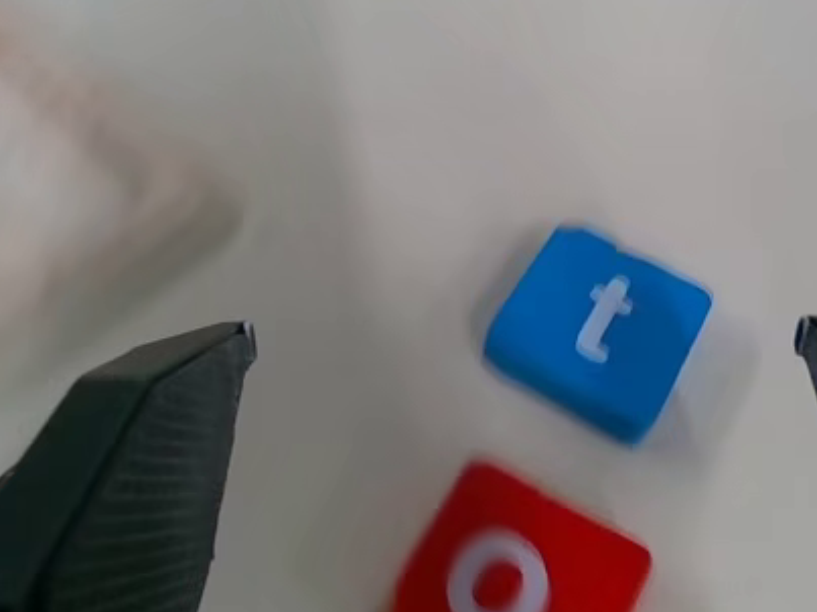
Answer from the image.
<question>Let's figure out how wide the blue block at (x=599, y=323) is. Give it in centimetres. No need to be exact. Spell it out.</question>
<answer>three centimetres</answer>
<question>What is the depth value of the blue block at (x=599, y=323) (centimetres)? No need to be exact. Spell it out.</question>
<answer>fourteen centimetres</answer>
